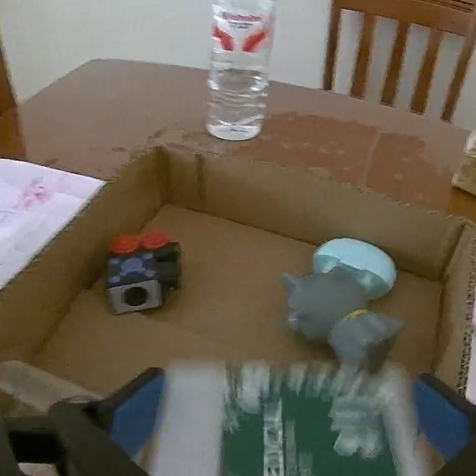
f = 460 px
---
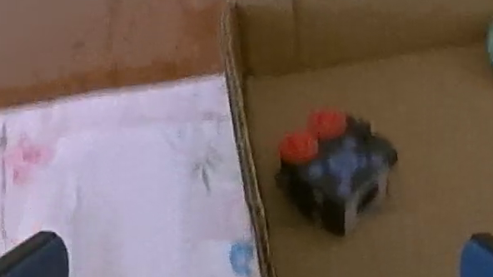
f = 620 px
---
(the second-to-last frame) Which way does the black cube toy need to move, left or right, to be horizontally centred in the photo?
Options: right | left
right
